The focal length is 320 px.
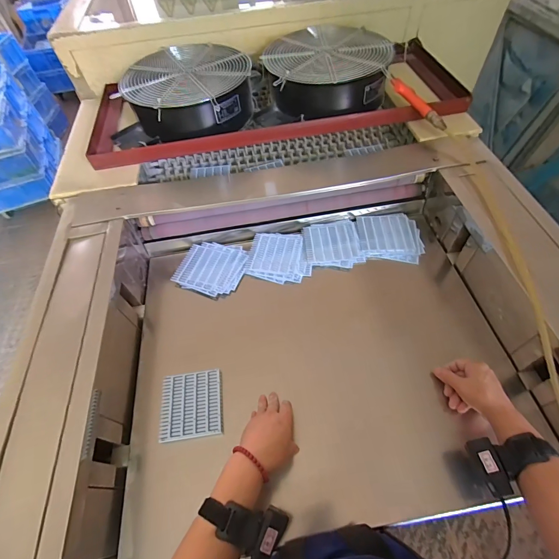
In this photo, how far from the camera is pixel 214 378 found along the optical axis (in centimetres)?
58.4

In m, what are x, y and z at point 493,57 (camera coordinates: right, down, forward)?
(1.235, -1.281, 1.846)

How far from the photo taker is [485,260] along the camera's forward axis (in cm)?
61.1

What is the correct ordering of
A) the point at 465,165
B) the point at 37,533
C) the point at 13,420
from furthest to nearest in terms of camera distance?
the point at 465,165 > the point at 13,420 > the point at 37,533

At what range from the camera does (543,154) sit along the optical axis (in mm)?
1561

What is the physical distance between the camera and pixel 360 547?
0.385 metres

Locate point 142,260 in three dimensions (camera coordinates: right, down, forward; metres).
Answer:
(-0.319, -0.043, 0.748)

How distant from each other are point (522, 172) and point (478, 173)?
131.6 cm

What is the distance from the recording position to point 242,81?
2.513 ft

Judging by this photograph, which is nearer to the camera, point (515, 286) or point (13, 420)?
point (13, 420)

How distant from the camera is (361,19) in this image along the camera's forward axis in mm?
934

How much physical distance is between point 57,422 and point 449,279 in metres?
0.778

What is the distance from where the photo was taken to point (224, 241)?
30.95 inches

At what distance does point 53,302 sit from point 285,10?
3.132 feet

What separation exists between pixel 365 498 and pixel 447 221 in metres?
0.741

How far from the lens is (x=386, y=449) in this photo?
85.6 cm

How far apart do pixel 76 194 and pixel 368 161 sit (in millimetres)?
717

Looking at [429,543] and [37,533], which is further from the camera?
[429,543]

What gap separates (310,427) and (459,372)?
21.42 inches

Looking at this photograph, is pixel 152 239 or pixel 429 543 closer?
pixel 152 239

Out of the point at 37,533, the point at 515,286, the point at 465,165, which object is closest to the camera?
the point at 37,533

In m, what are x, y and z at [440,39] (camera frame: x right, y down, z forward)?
(0.531, -0.791, 1.054)

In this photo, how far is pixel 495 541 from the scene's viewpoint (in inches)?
42.09
